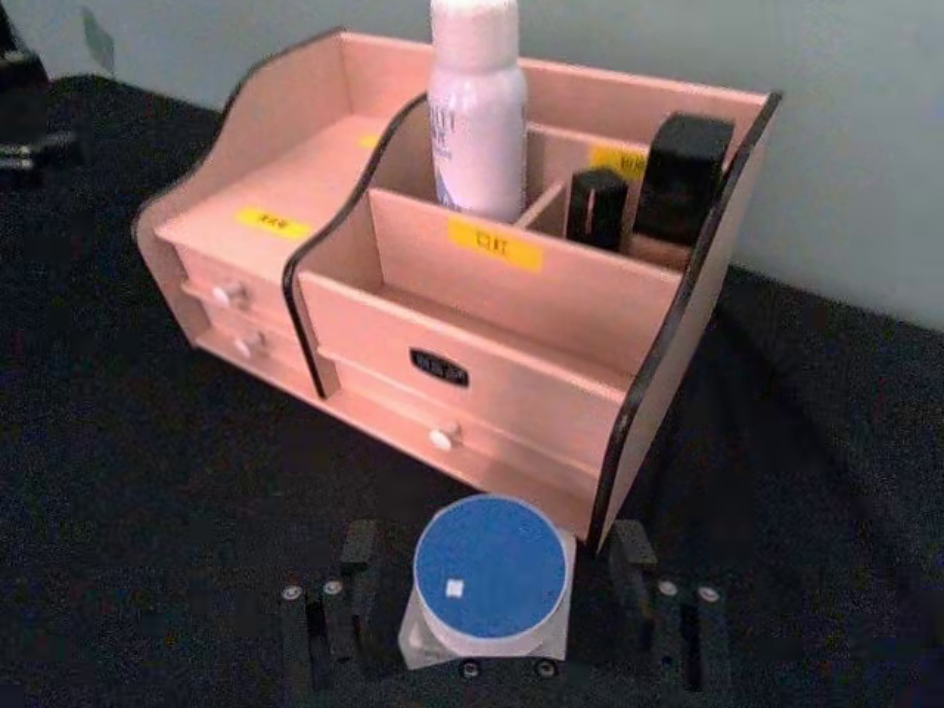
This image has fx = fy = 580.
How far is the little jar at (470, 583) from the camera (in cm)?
19.7
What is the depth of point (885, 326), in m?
0.349
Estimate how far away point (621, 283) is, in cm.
24.2
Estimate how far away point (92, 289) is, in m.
0.421
